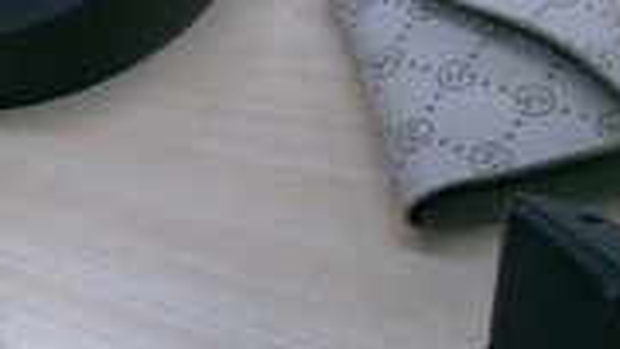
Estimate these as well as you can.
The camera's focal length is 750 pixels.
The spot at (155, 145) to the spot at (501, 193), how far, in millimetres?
About 92 mm.

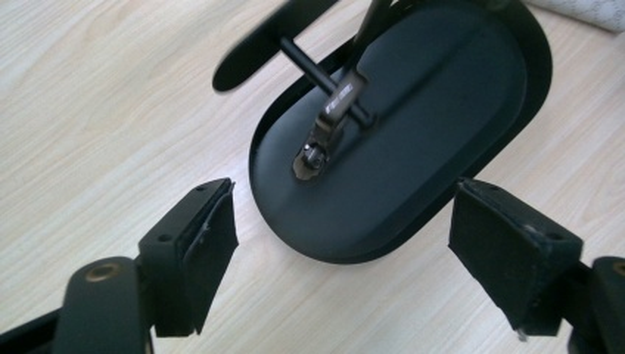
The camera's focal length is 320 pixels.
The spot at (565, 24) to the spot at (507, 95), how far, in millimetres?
About 102 mm.

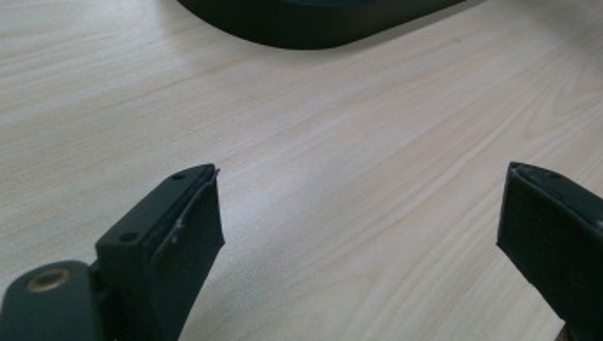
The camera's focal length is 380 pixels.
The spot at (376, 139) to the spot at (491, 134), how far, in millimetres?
About 76 mm.

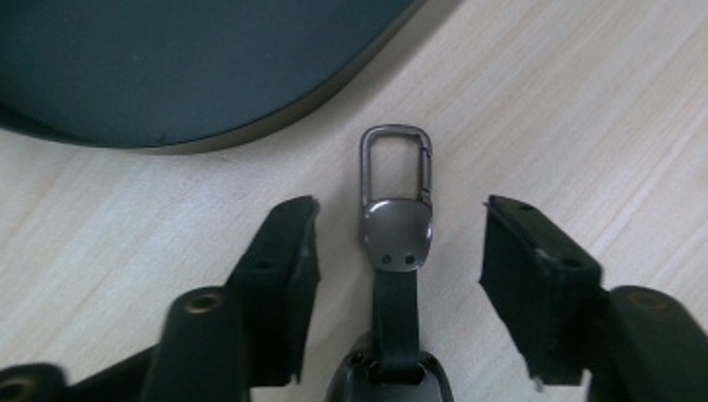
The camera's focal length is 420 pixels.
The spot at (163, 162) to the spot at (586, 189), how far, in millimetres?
About 131 mm.

